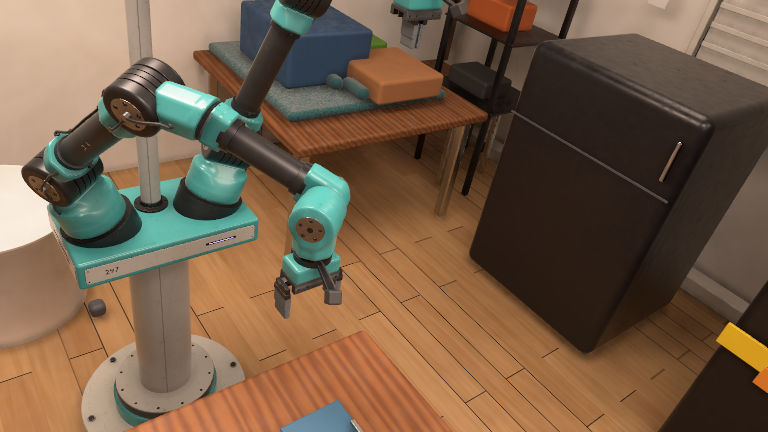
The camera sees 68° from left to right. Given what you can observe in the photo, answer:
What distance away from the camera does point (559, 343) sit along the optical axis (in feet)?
8.590

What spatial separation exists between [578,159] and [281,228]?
1496mm

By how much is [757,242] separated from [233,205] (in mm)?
2646

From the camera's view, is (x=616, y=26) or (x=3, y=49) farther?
(x=616, y=26)

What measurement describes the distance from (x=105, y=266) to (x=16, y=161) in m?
1.828

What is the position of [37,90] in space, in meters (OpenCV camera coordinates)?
(-1.621, -0.587, 2.676)

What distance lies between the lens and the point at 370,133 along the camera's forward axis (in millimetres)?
2533

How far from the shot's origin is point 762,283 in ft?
9.573

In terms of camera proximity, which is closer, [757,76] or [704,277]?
[757,76]

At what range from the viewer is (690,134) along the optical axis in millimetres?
1958

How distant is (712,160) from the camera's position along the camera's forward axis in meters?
2.086

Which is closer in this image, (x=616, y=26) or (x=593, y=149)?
(x=593, y=149)

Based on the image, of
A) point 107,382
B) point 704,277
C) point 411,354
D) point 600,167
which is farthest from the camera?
point 704,277

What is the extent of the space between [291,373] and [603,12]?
288.8 centimetres

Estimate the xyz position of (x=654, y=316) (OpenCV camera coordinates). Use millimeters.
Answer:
(1370, 509, 2898)

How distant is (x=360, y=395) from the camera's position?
1.246 metres

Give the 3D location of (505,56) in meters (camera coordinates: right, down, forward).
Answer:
(0.646, -0.848, 3.042)

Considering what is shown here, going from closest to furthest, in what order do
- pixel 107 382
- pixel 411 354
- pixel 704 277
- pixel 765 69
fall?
1. pixel 107 382
2. pixel 411 354
3. pixel 765 69
4. pixel 704 277

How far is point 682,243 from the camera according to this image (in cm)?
245.8

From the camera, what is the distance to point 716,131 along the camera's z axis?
6.391 ft

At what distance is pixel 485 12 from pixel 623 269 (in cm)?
167.9

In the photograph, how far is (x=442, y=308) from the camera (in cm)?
267.6

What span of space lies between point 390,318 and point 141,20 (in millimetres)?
1662
